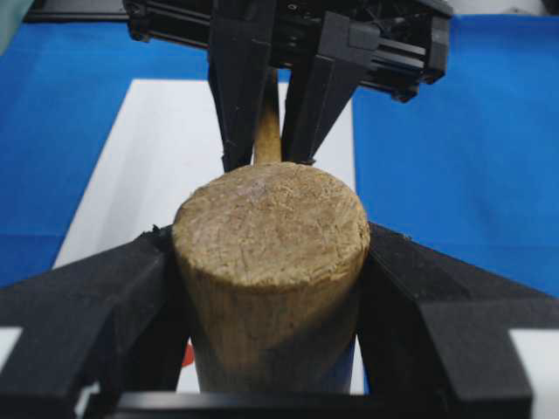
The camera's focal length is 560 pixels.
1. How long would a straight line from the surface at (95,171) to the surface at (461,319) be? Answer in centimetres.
approximately 42.7 centimetres
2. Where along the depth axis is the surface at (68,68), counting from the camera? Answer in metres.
approximately 0.589 metres
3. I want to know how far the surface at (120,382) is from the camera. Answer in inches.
approximately 3.9 inches
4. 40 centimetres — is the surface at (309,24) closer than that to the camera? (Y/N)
Y
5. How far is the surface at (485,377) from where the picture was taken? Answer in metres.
approximately 0.084 metres
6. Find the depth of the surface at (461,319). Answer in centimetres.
approximately 9.0 centimetres
